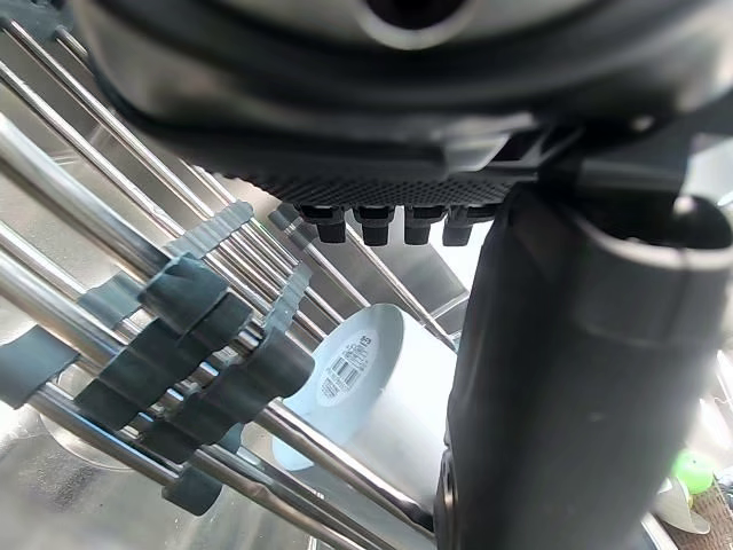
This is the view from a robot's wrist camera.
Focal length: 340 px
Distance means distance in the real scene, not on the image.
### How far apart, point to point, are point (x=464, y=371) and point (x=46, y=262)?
13.2 cm

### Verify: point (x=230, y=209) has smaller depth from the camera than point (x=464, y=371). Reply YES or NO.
NO

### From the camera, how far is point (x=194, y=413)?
8.8 cm

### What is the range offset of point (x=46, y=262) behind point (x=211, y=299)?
2.4 cm

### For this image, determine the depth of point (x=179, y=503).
10.1 cm

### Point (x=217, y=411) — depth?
8.9 cm

